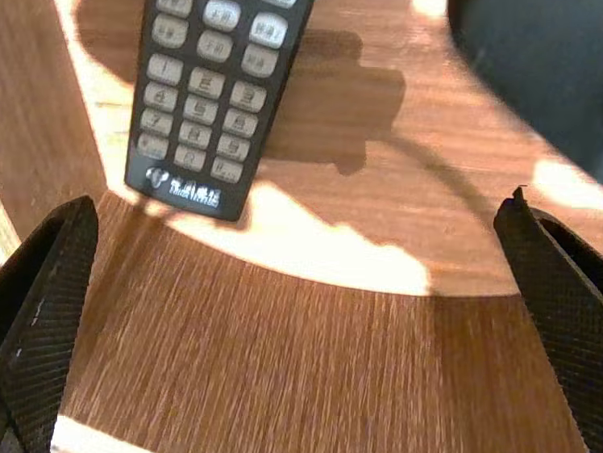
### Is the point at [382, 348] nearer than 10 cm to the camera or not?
Nope.

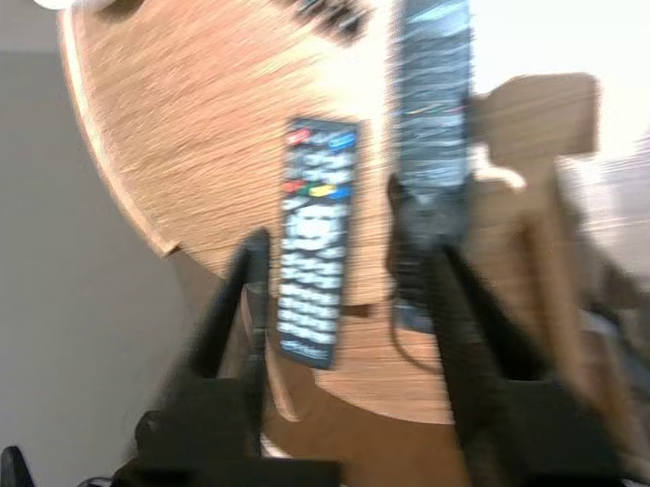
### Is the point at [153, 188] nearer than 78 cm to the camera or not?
Yep.

